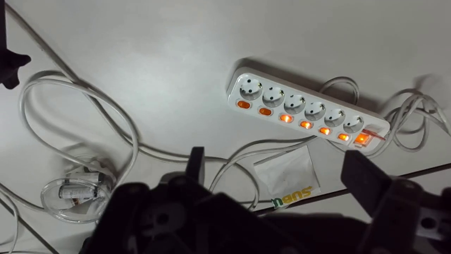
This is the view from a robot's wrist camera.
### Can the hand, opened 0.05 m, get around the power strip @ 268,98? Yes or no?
no

